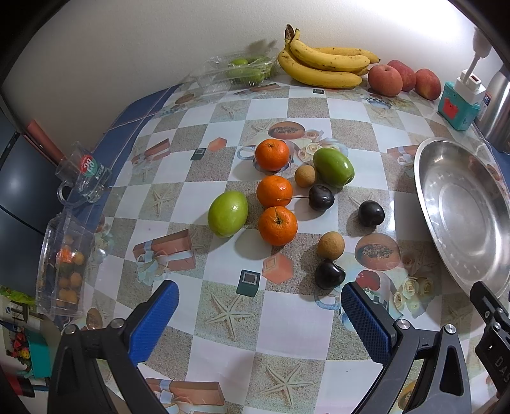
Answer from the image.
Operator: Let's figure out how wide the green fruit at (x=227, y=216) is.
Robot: ~4.7 cm
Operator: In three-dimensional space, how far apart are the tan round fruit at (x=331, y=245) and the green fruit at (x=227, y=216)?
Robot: ~9.7 cm
